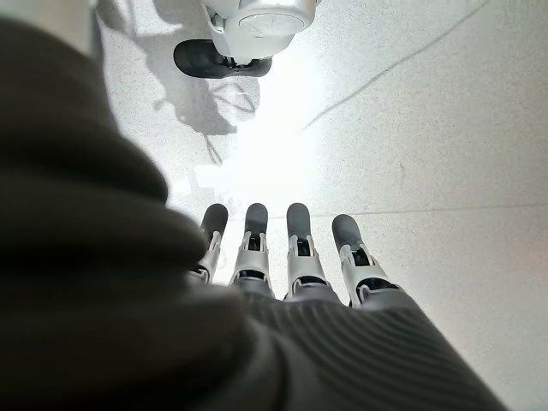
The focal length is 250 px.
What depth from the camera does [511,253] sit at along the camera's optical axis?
0.615 m

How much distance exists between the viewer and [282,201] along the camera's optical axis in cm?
56.9

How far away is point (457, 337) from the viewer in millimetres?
679

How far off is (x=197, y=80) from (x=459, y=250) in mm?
706

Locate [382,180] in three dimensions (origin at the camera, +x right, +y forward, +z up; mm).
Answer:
(285, 559, 61)

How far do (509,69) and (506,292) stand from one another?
535 mm

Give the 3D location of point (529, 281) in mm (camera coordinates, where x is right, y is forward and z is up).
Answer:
(713, 637, -189)

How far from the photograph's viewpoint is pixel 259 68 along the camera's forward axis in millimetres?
483

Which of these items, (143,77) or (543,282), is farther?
(543,282)

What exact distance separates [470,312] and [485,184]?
0.339 meters

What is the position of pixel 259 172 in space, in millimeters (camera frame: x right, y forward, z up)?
(15, 550, 77)

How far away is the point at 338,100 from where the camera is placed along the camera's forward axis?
0.513 meters

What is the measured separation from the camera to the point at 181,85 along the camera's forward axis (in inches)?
19.59

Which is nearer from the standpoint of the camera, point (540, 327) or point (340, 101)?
point (340, 101)

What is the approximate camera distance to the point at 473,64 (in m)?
0.502

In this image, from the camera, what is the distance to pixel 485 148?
1.790ft

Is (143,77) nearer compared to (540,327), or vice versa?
(143,77)

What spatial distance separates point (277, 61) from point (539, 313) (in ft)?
3.095

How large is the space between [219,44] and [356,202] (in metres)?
0.419

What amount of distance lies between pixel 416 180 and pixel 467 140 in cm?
12.8

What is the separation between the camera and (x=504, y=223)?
593 millimetres
